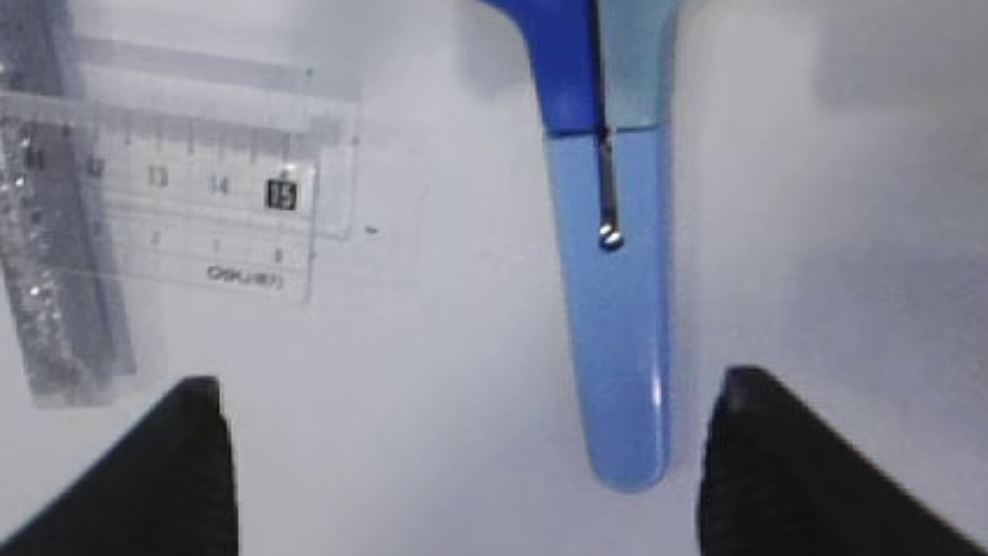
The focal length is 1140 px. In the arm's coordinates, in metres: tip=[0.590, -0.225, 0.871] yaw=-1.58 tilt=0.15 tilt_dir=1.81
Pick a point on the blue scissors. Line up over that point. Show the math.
Blue scissors: pixel (601, 94)
Where the gripper would land: (518, 122)
Error right in the image ≈ 0.013 m
Error up in the image ≈ 0.007 m
Image right, in the arm's axes = (cos(yaw), sin(yaw)) = (cos(-1.58), sin(-1.58)) = (-0.009, -1.000)
Image up, in the arm's axes = (-sin(yaw), cos(yaw)) = (1.000, -0.009)
Move = error right * image right + error up * image up = 0.013 * (-0.009, -1.000) + 0.007 * (1.000, -0.009) = (0.007, -0.013) m
Goal = tip + move = (0.590, -0.225) + (0.007, -0.013) = (0.597, -0.238) m
Distance to move = sqrt(0.007^2 + (-0.013)^2) = 0.015 m
Lined up to begin with (within 0.02 m)? 0.015 < 0.02, so yes
